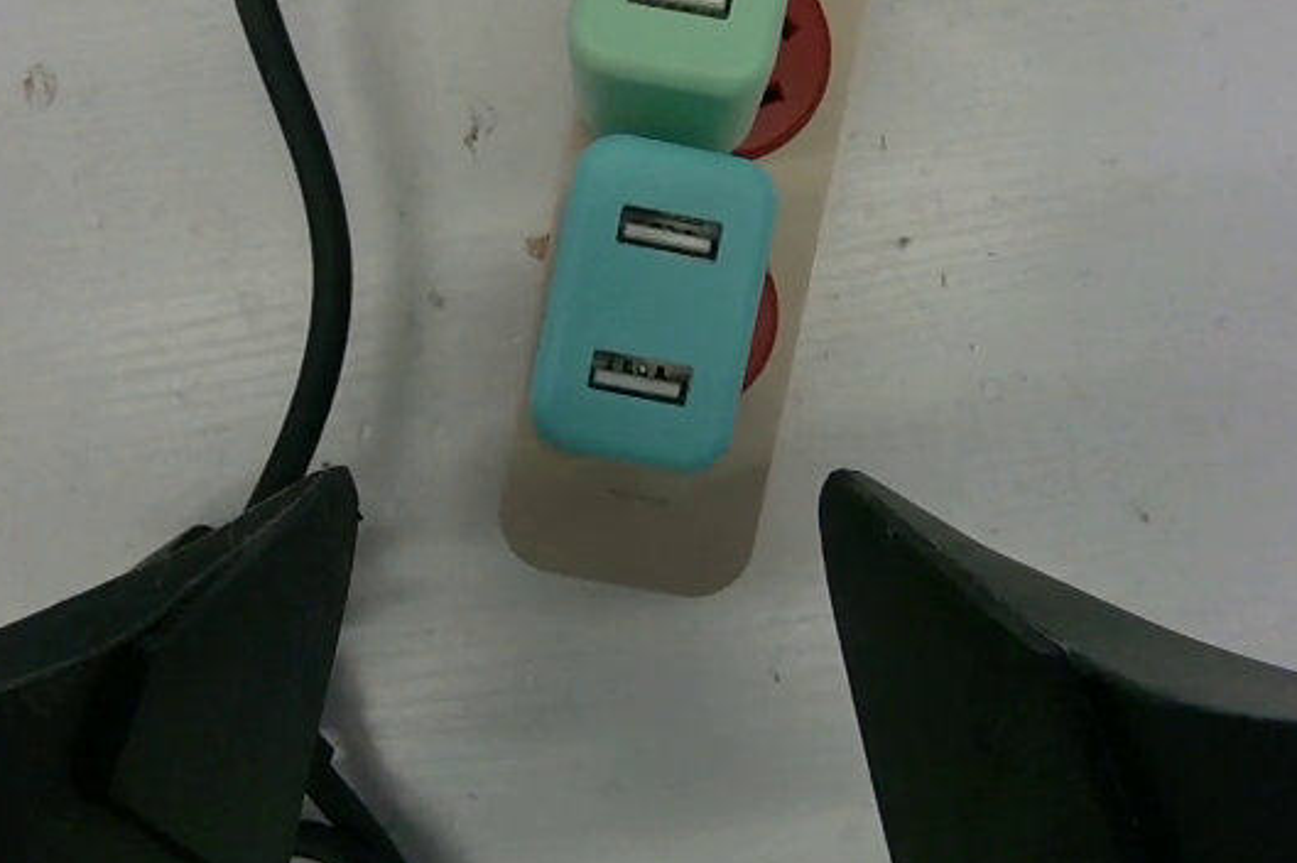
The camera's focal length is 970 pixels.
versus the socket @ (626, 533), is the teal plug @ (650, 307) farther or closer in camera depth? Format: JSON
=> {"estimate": "closer"}
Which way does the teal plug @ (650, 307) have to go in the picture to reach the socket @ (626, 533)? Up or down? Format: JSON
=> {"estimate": "down"}
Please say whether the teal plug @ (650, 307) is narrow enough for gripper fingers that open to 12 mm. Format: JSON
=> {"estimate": false}
